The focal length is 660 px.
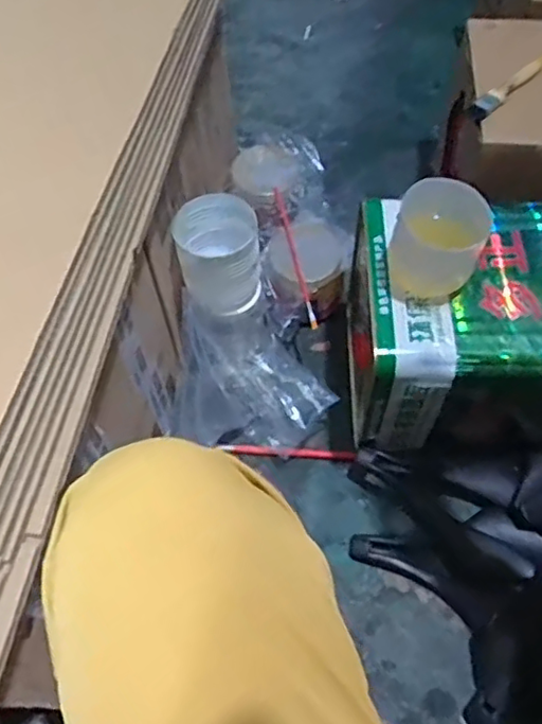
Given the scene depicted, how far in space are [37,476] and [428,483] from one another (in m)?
0.492

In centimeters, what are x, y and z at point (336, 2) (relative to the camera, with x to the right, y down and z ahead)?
(12.7, -69.7, 127.0)

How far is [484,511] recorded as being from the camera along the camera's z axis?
0.797 metres

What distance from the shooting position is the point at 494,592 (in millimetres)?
761

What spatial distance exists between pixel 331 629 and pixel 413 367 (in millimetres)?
319

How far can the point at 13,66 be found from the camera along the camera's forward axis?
62.8 cm

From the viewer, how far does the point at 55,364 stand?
1.622ft

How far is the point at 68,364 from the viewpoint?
51.1 centimetres

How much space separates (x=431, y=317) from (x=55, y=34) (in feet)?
1.503

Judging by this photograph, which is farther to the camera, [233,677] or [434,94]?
[434,94]

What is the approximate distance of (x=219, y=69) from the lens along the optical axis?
858 millimetres

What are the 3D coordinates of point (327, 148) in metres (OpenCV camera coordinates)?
(0.096, -0.360, 1.108)

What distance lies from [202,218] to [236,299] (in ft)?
0.326

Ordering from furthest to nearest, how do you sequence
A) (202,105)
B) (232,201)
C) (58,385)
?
(202,105) > (232,201) > (58,385)

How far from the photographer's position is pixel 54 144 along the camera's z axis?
24.41 inches

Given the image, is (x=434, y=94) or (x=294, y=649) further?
(x=434, y=94)

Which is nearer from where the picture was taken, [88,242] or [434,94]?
[88,242]

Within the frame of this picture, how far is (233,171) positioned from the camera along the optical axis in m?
0.967

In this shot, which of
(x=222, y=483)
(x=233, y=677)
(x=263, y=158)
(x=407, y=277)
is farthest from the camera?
(x=263, y=158)

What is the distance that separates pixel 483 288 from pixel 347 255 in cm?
24.2

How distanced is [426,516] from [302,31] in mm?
965

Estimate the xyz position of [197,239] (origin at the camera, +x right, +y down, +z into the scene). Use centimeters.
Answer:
(-8.7, -14.5, 78.0)

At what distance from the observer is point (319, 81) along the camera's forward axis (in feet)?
3.812
